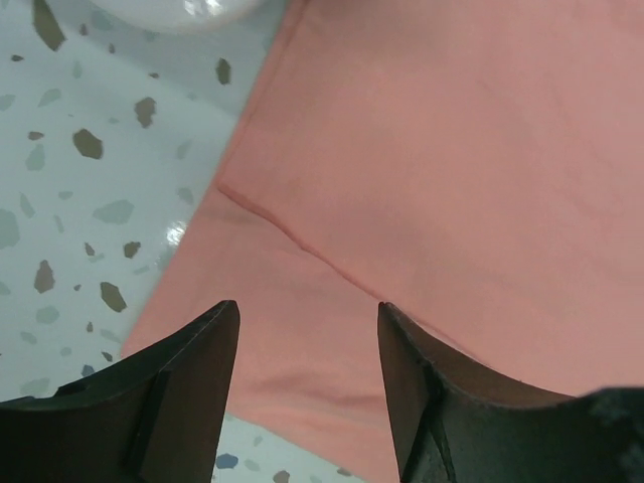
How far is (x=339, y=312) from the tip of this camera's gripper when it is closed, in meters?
0.10

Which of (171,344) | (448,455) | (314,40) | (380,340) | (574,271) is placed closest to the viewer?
(448,455)

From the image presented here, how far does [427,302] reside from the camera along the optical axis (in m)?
0.24

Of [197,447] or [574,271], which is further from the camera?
[574,271]

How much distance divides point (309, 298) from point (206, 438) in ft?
0.46

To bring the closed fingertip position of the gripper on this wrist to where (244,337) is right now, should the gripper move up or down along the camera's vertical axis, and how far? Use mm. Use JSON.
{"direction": "down", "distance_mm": 34}

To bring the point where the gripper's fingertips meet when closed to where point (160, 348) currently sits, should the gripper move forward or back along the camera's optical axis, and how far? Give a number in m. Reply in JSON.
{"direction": "back", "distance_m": 0.053}

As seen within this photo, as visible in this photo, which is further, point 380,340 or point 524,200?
point 524,200

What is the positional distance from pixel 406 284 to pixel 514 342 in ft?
0.27

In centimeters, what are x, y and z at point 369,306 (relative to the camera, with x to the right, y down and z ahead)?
(2.6, 3.8, 24.4)

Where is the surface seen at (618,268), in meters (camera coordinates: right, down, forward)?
(0.180, 0.015, 0.241)

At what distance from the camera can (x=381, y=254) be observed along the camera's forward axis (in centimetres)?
23.8

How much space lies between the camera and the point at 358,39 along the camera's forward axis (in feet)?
0.71

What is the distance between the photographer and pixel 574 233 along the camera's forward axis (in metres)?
0.24

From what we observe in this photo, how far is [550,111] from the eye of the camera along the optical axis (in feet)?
0.74

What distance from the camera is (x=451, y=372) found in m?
0.08

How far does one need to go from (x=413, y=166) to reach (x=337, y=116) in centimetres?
5.2

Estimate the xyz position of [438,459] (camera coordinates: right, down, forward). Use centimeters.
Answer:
(2.0, 3.9, 7.1)

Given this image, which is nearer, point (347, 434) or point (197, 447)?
point (197, 447)

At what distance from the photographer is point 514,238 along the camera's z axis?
0.24 meters

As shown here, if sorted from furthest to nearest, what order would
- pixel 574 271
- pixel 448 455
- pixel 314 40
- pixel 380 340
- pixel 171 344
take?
pixel 574 271 → pixel 314 40 → pixel 380 340 → pixel 171 344 → pixel 448 455

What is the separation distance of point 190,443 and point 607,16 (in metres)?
0.28

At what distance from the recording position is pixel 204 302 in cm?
24.3

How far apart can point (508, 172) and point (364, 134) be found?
88 millimetres

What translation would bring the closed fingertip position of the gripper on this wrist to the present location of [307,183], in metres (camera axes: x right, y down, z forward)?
(-0.004, -0.060, 0.082)

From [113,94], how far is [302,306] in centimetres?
16.5

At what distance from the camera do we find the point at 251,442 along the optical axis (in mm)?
260
